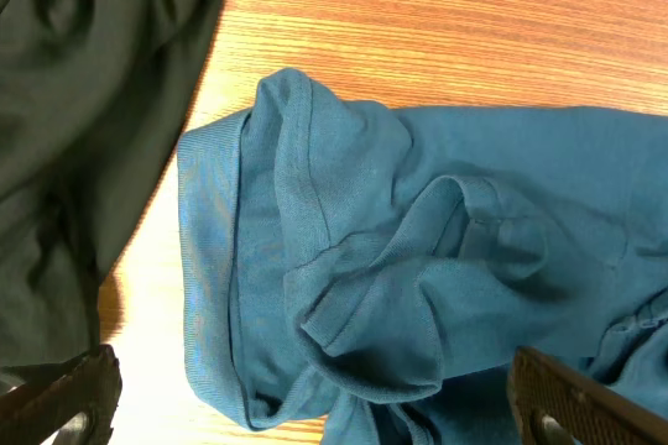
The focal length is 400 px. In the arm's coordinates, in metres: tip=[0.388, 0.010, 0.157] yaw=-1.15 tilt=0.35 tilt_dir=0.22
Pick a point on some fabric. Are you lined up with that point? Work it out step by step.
Fabric: pixel (417, 240)
Where the gripper would land: (298, 256)
Offset right in the picture ≈ 0.069 m
Offset up in the picture ≈ 0.008 m
Picture right, in the arm's axes = (cos(yaw), sin(yaw)) = (cos(-1.15), sin(-1.15)) = (0.408, -0.913)
Picture up, in the arm's axes = (-sin(yaw), cos(yaw)) = (0.913, 0.408)
Move = offset right × picture right + offset up × picture up = 0.069 × (0.408, -0.913) + 0.008 × (0.913, 0.408) = (0.035, -0.060) m
Goal = tip + move = (0.388, 0.010) + (0.035, -0.060) = (0.423, -0.050) m
Distance to move = √(0.035² + (-0.060)²) = 0.069 m
Lined up (within 0.02 m)? 0.069 ≥ 0.02, so no
